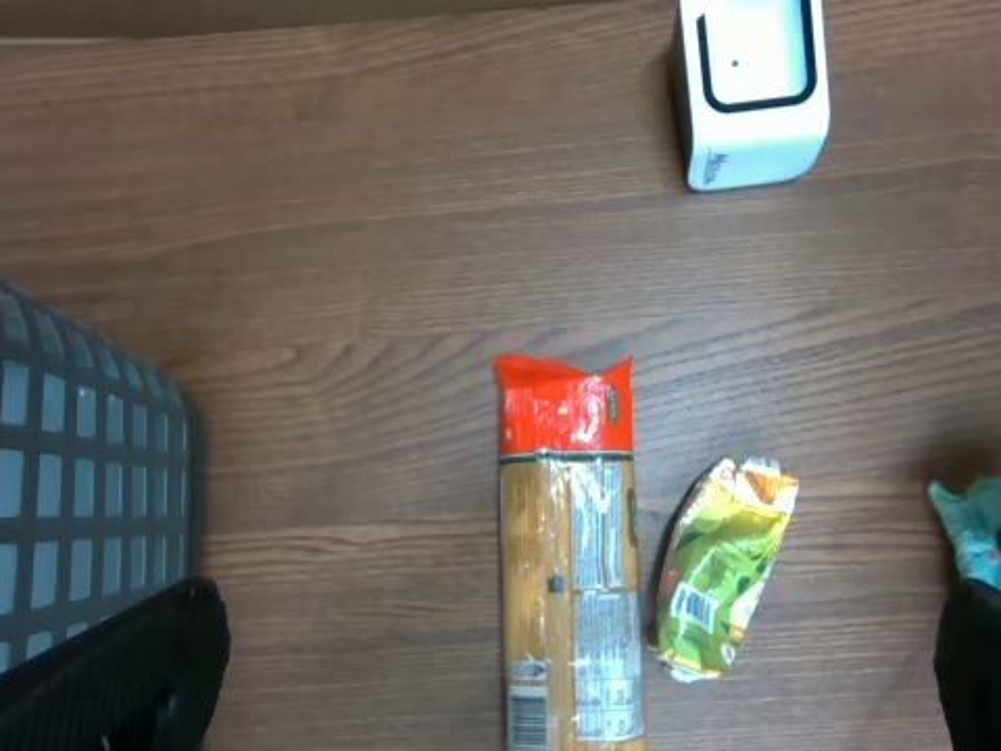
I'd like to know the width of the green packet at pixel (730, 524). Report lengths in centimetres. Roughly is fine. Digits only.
6
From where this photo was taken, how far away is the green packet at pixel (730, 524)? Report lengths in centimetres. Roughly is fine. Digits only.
40
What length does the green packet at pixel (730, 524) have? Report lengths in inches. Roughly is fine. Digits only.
5
